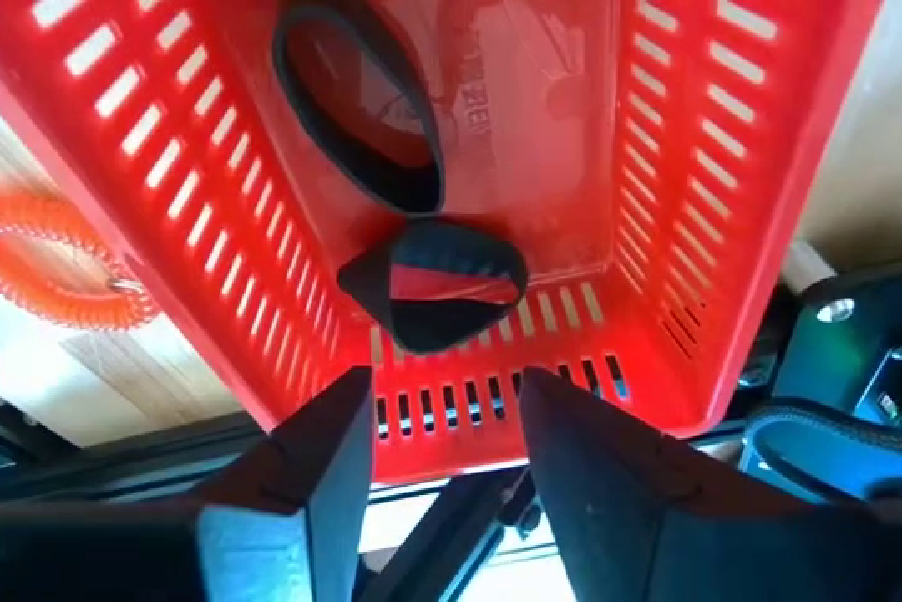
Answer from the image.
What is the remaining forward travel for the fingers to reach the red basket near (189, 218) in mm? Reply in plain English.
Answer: The along-axis distance from the fingertips to the red basket near (189, 218) works out to 7mm.
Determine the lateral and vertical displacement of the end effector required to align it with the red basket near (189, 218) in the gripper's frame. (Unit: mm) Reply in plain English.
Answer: Depth aside, aligning with the red basket near (189, 218) needs a move of 52mm to the left and 33mm up.
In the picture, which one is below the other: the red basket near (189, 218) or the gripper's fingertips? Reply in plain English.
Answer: The gripper's fingertips appear below the red basket near (189, 218) in the picture.
